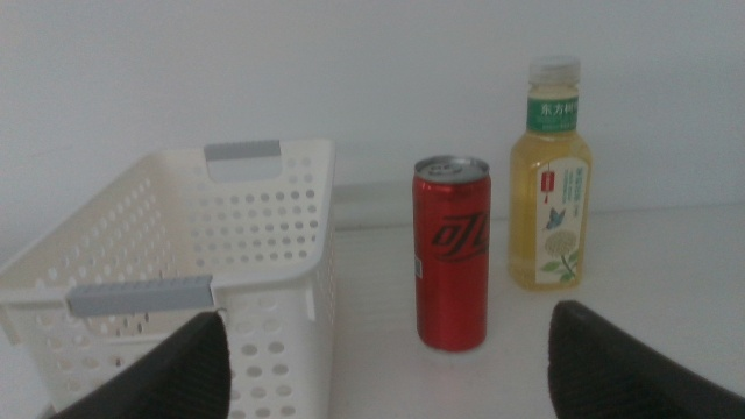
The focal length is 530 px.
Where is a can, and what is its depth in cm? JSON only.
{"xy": [453, 255], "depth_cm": 38.0}
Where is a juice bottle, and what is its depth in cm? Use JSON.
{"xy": [550, 192], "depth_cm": 45.9}
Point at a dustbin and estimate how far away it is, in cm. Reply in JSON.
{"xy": [257, 234], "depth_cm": 53.2}
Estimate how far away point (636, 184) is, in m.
0.63
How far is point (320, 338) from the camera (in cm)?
32.5
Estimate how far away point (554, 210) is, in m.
0.47
